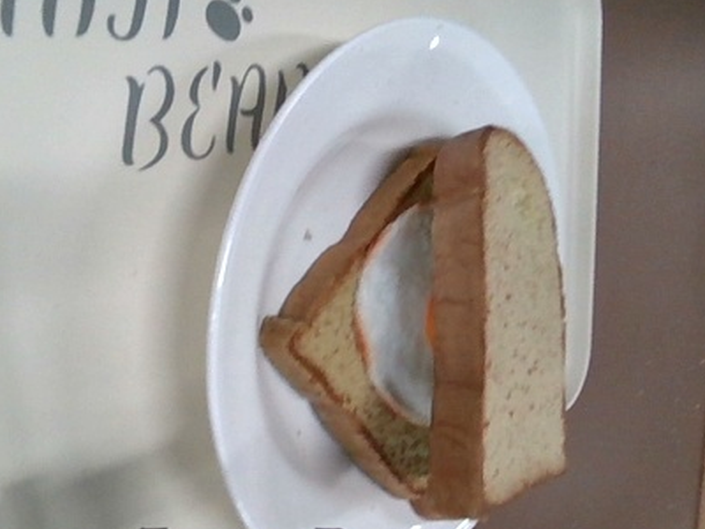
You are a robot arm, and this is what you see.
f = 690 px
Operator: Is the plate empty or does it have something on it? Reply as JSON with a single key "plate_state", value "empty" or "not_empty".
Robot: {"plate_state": "not_empty"}
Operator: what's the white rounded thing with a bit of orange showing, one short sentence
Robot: It looks like a fried egg.
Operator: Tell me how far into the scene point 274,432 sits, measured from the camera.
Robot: 0.248m.
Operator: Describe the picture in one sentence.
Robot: A white plate on a pale tray with dark lettering holds two thick slices of bread with what looks like a fried egg between them.
